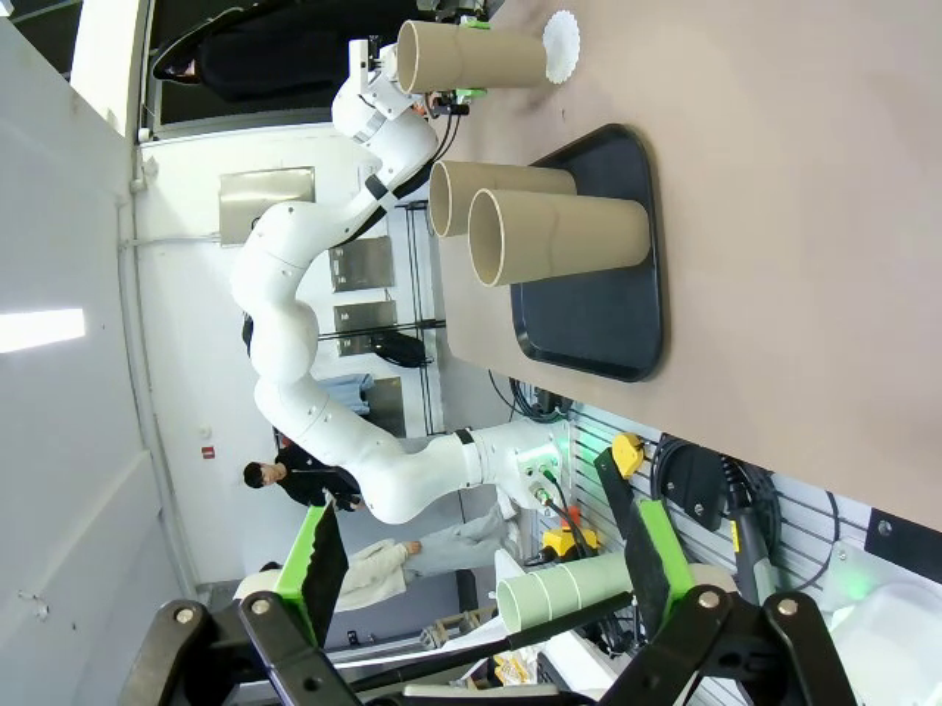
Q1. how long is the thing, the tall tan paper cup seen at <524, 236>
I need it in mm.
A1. close to 169 mm

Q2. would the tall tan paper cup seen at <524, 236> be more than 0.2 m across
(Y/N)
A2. N

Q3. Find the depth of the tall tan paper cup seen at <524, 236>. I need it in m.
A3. Roughly 0.42 m from the viewpoint.

